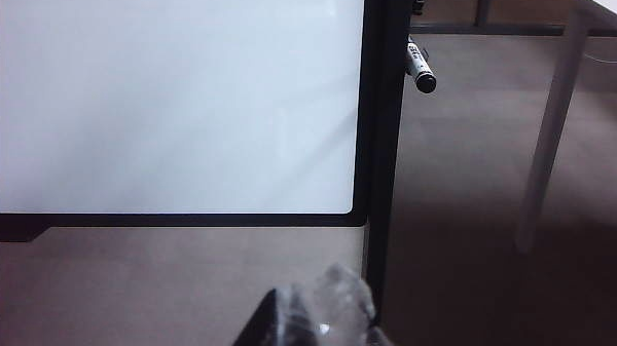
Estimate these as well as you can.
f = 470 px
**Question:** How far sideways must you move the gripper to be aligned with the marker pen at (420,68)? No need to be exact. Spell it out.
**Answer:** right seventy-nine millimetres

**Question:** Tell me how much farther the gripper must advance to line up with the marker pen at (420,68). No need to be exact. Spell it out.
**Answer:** two hundred eighty-seven millimetres

